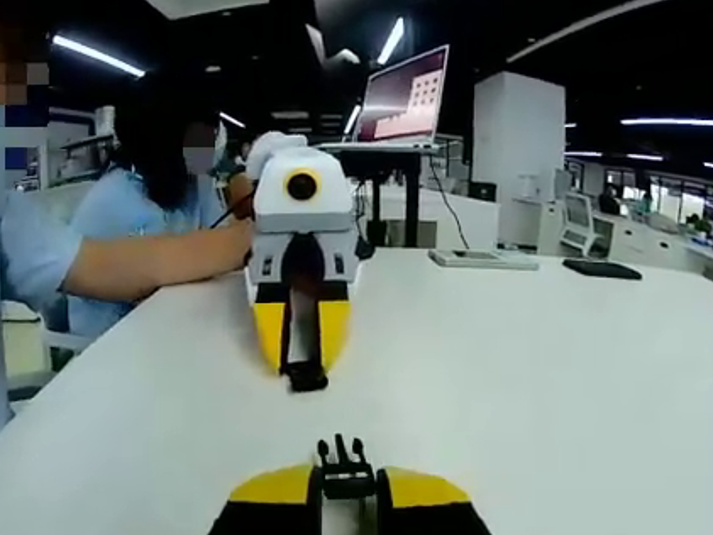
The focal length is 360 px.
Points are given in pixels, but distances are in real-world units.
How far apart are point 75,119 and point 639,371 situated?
21.185 ft

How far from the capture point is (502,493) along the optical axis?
115 millimetres

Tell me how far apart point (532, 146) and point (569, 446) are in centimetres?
517.9

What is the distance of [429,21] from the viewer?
11.188ft

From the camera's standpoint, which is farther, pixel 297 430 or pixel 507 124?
pixel 507 124

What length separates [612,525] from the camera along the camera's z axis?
0.282 ft

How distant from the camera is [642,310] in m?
0.33

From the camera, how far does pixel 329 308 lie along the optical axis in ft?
0.75

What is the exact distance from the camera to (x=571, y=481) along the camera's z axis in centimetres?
11.5

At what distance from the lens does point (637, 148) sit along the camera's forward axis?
4.01 metres

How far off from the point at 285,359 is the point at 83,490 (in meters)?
0.14

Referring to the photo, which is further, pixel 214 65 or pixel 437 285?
pixel 214 65

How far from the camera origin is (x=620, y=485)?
0.346 ft

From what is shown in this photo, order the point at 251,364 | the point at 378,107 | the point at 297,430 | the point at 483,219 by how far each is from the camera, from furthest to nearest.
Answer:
1. the point at 483,219
2. the point at 378,107
3. the point at 251,364
4. the point at 297,430

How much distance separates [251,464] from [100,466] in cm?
7.5

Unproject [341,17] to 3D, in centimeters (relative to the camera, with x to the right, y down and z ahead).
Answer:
(-4.0, -73.2, 85.2)

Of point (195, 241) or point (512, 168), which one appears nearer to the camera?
point (195, 241)

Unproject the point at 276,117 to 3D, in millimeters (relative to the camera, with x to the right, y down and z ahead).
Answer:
(-1368, -2669, 5801)

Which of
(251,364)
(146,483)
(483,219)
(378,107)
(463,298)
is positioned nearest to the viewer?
(146,483)

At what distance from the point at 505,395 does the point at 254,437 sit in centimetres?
14.1

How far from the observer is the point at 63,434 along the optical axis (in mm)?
127

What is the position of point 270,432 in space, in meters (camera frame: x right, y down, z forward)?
(-0.041, 0.078, 0.153)

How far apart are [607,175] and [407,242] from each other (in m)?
5.69
